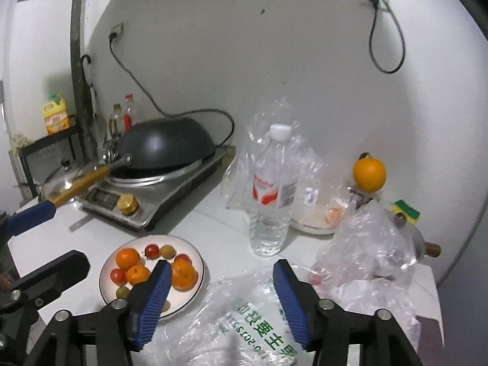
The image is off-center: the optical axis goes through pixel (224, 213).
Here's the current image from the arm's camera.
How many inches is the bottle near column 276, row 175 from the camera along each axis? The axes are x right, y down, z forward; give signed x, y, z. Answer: (3.0, -1.8, 11.3)
